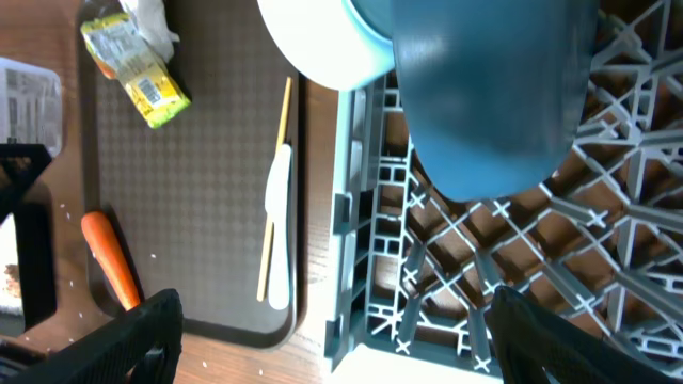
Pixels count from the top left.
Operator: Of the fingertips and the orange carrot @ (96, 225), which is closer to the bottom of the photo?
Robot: The fingertips are closer to the bottom edge than the orange carrot @ (96, 225).
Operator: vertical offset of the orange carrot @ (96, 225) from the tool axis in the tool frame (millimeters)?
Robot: For the arm to point straight at the orange carrot @ (96, 225), its up/down shift in the gripper's frame is 145 mm down.
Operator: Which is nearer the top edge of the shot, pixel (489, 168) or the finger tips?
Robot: Pixel (489, 168) is closer to the top edge than the finger tips.
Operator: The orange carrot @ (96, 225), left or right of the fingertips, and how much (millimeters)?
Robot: Centering the tool tip on the orange carrot @ (96, 225) calls for a sideways translation of 302 mm to the left.
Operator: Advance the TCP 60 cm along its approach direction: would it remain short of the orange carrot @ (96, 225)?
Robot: no
